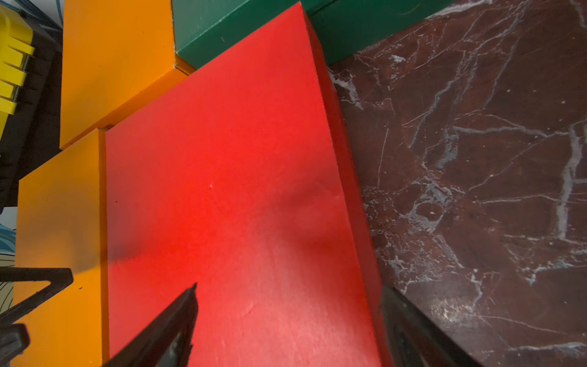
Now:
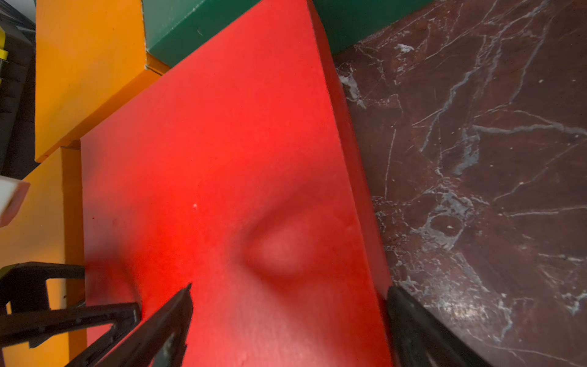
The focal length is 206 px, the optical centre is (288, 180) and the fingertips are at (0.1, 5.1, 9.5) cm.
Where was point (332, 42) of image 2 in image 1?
[333, 53]
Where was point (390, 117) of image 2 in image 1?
[383, 118]
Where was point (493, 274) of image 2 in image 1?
[467, 252]
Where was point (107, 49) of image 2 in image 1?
[137, 49]
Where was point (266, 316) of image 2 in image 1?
[269, 271]
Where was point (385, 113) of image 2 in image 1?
[379, 115]
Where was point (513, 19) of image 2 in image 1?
[487, 38]
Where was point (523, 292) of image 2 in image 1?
[491, 267]
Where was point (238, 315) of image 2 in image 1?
[246, 272]
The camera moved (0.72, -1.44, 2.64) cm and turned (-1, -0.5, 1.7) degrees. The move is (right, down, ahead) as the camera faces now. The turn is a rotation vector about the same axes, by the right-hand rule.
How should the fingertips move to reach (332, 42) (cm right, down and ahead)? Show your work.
Same point in image 1: (333, 53)
Lens distortion: small
With the camera's turn undone = (333, 53) rotated by (1, 0.5, -1.7) degrees = (332, 46)
Disparity in y = 46 - 42 = 4 px, too small to triangulate
Depth ≈ 20.3 cm
Right of the camera ≈ 4.3 cm
Down from the camera ≈ -12.7 cm
Offset = (right, down, depth) - fingertips = (4.3, -12.7, 20.3) - (0.1, 5.1, 9.5) = (4.2, -17.8, 10.8) cm
Between the fingers? no
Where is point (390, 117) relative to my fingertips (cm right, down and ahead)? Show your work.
Same point in image 1: (383, 118)
Lens distortion: small
With the camera's turn undone = (383, 118) rotated by (1, 0.5, -1.7) degrees = (384, 111)
Disparity in x = 384 - 390 = -6 px, too small to triangulate
Depth ≈ 19.4 cm
Right of the camera ≈ 9.6 cm
Down from the camera ≈ -5.5 cm
Offset = (right, down, depth) - fingertips = (9.6, -5.5, 19.4) - (0.1, 5.1, 9.5) = (9.5, -10.6, 9.9) cm
Between the fingers? no
